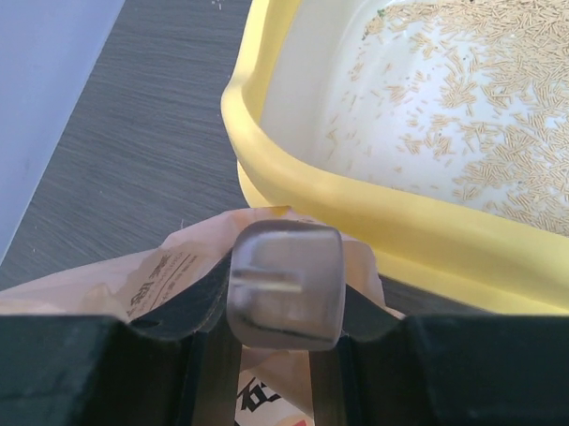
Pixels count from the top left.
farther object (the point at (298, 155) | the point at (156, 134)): point at (156, 134)
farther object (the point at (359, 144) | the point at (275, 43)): point at (359, 144)
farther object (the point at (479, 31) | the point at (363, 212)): point at (479, 31)
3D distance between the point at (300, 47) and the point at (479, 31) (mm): 152
